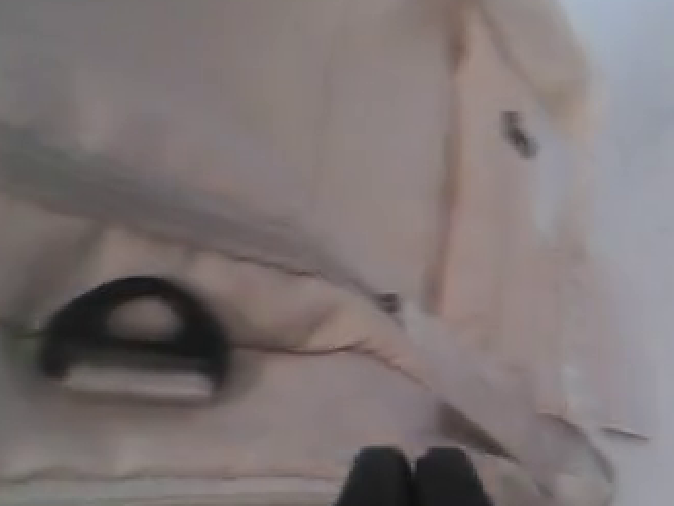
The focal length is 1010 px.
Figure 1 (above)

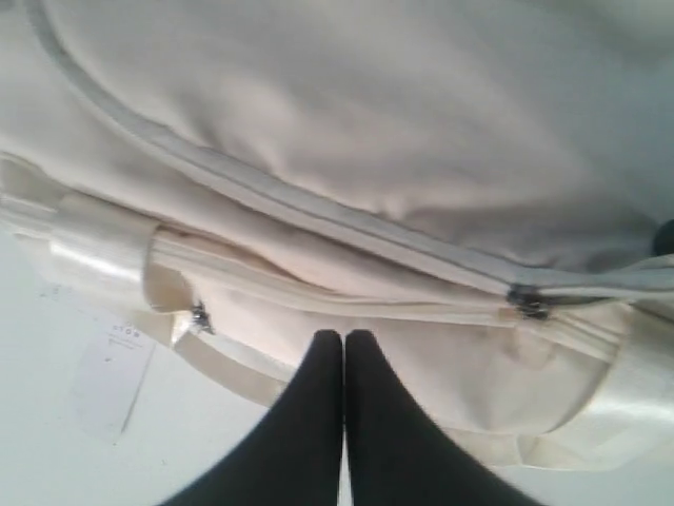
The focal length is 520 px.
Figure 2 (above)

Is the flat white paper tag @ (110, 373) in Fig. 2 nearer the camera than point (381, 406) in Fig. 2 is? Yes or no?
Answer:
No
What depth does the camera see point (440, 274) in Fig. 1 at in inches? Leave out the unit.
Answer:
18.2
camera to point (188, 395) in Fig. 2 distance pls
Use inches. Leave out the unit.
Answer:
14.5
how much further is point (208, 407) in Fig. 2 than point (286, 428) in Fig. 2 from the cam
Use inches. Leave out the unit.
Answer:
11.4
